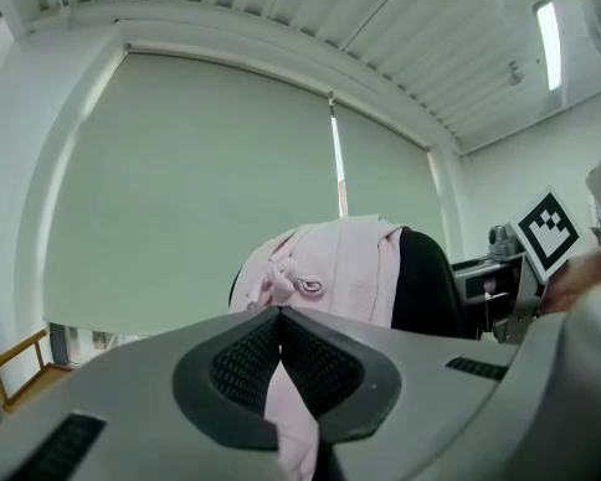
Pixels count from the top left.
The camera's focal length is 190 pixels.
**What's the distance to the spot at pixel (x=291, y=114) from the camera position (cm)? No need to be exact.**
Close to 124 centimetres.

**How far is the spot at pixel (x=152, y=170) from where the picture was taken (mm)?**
The spot at pixel (x=152, y=170) sits about 764 millimetres away.

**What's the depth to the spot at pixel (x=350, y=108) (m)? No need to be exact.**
Close to 1.60 metres.

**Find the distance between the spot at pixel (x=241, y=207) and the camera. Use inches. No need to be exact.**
39 inches or so.

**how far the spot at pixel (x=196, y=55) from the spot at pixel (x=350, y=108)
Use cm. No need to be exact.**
It comes to 149 centimetres.

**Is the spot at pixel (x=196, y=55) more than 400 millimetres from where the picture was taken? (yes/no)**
yes

